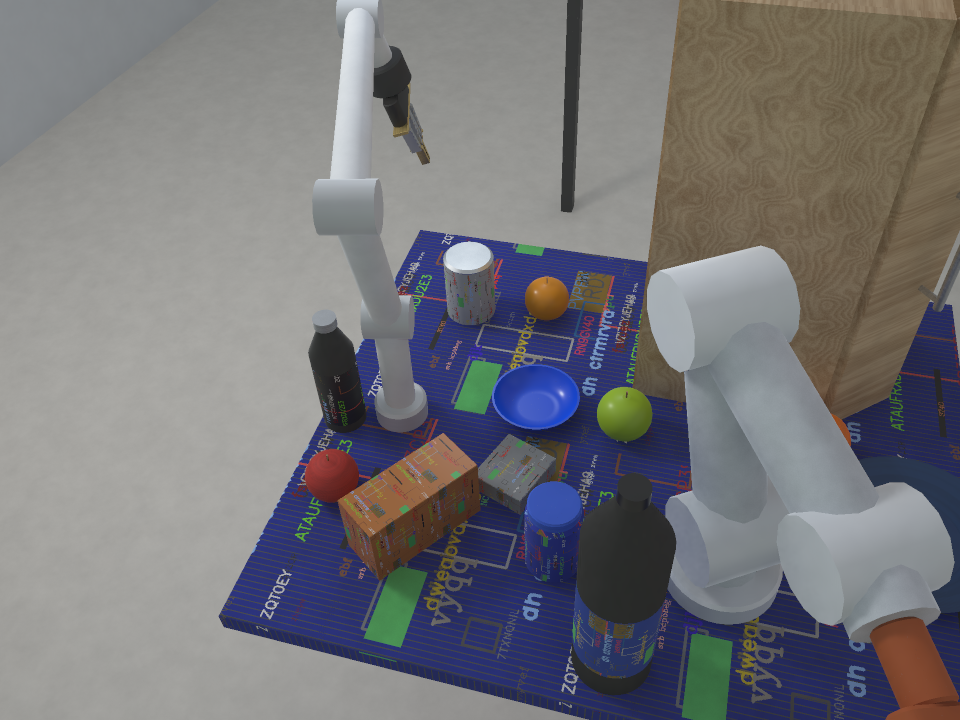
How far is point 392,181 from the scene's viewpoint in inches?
122.28

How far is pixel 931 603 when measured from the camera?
760 mm

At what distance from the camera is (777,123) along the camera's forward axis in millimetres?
926

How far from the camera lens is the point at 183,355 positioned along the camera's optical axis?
2.540 meters

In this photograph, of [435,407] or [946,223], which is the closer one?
[946,223]

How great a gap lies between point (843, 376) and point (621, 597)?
0.496 meters

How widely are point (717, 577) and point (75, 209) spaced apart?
2.768 metres

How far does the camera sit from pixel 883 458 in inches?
44.98

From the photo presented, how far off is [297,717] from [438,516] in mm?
949

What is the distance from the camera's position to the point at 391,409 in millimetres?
1213

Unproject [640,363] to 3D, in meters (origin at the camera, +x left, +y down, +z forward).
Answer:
(-0.218, 0.005, 1.221)

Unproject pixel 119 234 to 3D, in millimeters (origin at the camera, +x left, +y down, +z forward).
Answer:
(1183, -412, 2952)

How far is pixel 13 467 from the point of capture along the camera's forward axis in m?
2.278

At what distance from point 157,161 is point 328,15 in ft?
4.090

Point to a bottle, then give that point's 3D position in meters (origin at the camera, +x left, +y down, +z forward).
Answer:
[621,588], at (-0.127, 0.205, 0.807)

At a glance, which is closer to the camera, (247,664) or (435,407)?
(435,407)

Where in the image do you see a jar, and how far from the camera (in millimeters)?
[553, 531], 982 millimeters

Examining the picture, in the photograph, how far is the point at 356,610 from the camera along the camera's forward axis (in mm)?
1043

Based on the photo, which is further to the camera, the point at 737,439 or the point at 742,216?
the point at 742,216
